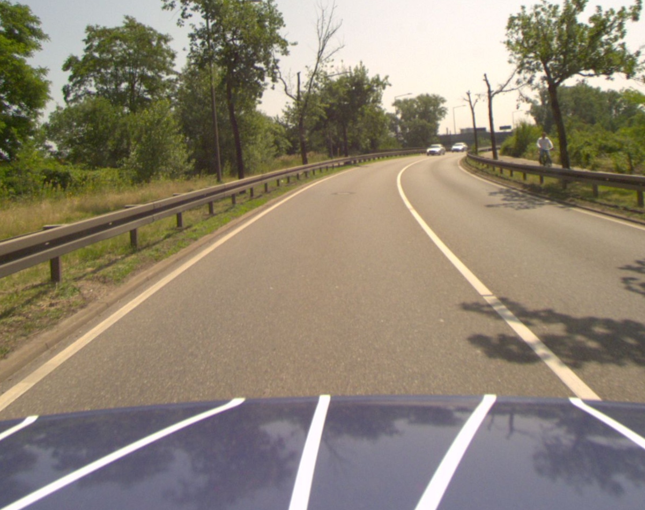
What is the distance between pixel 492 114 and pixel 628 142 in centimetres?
696

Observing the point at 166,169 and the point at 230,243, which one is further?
the point at 166,169

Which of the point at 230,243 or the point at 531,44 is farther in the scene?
the point at 531,44

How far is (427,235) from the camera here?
361 inches

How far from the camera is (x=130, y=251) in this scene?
765 centimetres

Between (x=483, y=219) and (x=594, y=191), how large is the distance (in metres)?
3.63

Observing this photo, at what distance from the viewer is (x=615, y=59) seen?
13072mm

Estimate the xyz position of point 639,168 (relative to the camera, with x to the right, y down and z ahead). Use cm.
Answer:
(1154, -313, 1744)

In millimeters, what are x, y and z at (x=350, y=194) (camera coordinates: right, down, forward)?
(974, -2091, 16800)

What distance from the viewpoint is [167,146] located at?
2546 cm

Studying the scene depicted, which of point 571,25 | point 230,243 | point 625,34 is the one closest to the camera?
point 230,243

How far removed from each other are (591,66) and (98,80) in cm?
3745

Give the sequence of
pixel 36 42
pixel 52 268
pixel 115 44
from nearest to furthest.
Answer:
pixel 52 268, pixel 36 42, pixel 115 44

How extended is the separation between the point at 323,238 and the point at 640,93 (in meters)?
17.8

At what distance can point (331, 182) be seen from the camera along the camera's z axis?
890 inches

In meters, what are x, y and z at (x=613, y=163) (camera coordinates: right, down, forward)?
(11.54, -3.61, 18.95)

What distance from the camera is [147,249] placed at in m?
8.18

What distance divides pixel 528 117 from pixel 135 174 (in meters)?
27.2

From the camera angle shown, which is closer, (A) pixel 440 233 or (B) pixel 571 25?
(A) pixel 440 233

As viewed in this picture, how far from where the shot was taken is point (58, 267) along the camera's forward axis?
17.1 feet

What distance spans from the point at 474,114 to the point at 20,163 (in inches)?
1195

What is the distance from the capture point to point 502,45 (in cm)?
1800

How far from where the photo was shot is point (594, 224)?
31.9ft
